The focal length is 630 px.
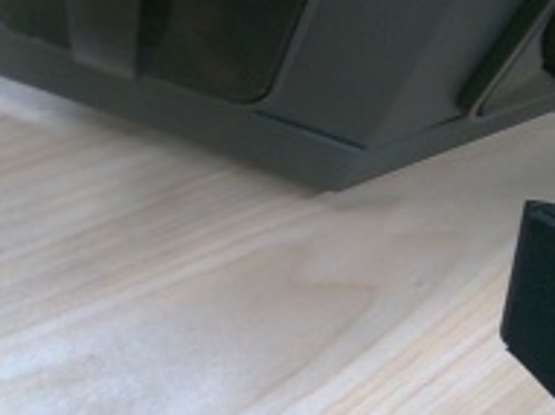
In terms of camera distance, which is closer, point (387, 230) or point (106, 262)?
point (106, 262)

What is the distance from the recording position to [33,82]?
7.00 inches

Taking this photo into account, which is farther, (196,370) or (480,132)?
(480,132)

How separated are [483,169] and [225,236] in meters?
0.100

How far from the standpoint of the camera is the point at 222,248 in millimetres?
182

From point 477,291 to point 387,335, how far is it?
3.6cm

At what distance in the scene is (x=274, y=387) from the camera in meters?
0.162

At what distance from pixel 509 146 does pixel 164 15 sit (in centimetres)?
15.0

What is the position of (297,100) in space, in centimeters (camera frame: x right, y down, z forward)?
(0.4, -2.8, 16.4)

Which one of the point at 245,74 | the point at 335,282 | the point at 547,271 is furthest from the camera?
the point at 335,282

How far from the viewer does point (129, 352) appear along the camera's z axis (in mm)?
155

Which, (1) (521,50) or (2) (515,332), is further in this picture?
(1) (521,50)

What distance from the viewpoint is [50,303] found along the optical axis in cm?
15.6

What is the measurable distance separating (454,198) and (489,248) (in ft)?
0.064

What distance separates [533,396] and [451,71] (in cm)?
9.0

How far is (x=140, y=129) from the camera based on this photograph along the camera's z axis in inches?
7.84

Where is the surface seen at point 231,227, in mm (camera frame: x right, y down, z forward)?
(-14, 6, 187)

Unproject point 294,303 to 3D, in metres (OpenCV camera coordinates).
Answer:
(0.004, 0.026, 0.178)

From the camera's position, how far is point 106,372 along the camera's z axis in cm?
15.0

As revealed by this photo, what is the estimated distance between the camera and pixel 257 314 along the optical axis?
6.80 inches

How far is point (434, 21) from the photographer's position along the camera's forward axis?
0.141 metres

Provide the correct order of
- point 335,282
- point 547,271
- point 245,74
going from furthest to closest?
point 335,282 > point 245,74 > point 547,271

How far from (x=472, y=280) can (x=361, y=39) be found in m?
0.090
